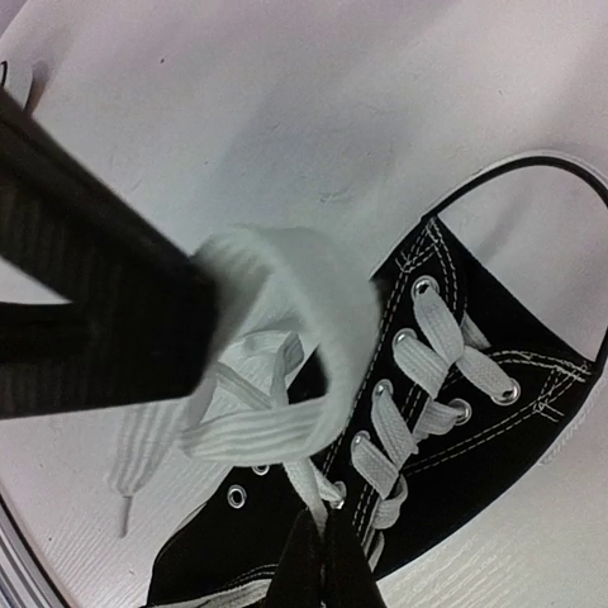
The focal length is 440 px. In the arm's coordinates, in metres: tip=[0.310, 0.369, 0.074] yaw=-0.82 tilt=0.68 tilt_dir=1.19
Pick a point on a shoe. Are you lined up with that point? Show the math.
Shoe: pixel (507, 288)
Spot straight below the gripper: (359, 495)
Gap right in the image: about 0.042 m
Gap up in the image: about 0.060 m
Image right, in the arm's axes = (cos(yaw), sin(yaw)) = (cos(-0.82), sin(-0.82)) = (0.682, -0.731)
Image up, in the arm's axes = (-sin(yaw), cos(yaw)) = (0.731, 0.682)
Move = gap right * image right + gap up * image up = 0.042 * (0.682, -0.731) + 0.060 * (0.731, 0.682) = (0.073, 0.010) m
New position = tip + move = (0.310, 0.369) + (0.073, 0.010) = (0.383, 0.379) m
Distance to move = sqrt(0.073^2 + 0.010^2) = 0.074 m
Lined up (within 0.02 m)? 0.074 >= 0.02, so no
